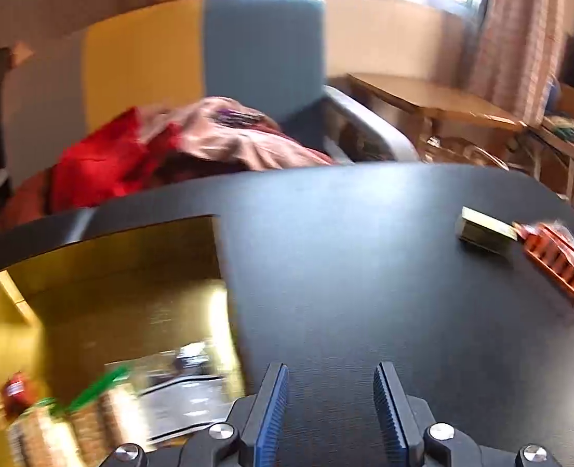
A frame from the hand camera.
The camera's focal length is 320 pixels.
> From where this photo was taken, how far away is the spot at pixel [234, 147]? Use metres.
0.592m
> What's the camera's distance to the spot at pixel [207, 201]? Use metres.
0.435m
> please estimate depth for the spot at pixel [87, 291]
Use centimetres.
29.7cm
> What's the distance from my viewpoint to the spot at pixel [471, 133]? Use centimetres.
132.2cm
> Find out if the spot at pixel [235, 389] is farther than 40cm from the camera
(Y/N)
N
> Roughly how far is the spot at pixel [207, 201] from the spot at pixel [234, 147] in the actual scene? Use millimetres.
197mm
